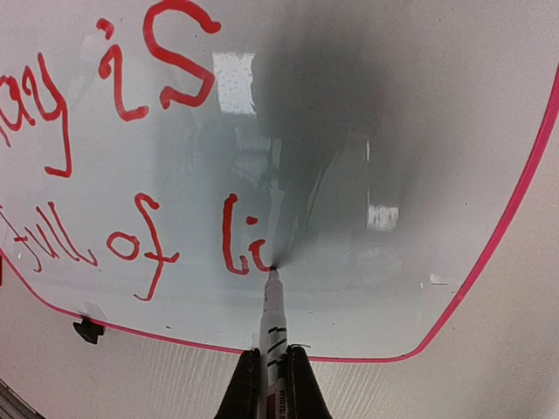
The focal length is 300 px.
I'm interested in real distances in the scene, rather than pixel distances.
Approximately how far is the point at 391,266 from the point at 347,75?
9.1 cm

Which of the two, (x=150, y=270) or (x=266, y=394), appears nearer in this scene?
(x=266, y=394)

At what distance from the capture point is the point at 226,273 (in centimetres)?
15.1

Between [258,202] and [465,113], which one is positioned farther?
[258,202]

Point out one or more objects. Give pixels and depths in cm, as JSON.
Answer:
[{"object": "whiteboard", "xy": [367, 113], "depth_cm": 9.0}, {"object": "marker", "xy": [272, 319], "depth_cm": 10.9}]

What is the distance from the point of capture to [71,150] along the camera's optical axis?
0.112m

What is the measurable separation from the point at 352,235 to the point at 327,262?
2.0 centimetres

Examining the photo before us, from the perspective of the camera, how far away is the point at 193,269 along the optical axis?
0.500 feet

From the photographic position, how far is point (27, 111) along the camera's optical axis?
0.100m

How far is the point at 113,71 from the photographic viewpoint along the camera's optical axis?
88 mm

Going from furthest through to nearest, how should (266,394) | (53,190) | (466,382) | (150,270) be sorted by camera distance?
(466,382), (150,270), (53,190), (266,394)

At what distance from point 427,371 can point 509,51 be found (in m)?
0.247

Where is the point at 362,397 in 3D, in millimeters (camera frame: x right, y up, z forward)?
(76, -161, 217)

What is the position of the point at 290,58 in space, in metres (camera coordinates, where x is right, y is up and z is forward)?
(0.005, 0.045, 0.082)

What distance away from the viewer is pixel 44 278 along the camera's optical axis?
19.6 centimetres

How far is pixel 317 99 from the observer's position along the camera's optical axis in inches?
3.51

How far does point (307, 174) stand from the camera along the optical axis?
0.108 meters

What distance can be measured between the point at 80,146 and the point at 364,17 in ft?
0.394
